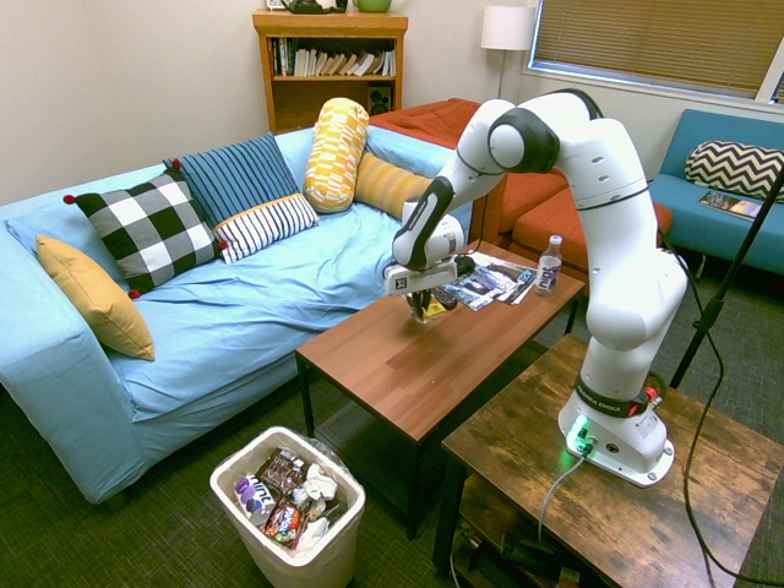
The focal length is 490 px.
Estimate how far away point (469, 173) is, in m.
0.94
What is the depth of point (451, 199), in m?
0.96
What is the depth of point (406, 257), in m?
1.09
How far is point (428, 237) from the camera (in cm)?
103.5
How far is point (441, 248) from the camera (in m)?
1.11
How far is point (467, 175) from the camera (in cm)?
94.5
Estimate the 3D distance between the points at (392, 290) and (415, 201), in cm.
24.2
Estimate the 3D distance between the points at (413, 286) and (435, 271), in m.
0.07
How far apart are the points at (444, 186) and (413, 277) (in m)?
0.35
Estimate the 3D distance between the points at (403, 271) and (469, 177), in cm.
37.1
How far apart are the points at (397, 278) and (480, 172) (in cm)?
40.9
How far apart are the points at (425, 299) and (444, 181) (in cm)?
43.2
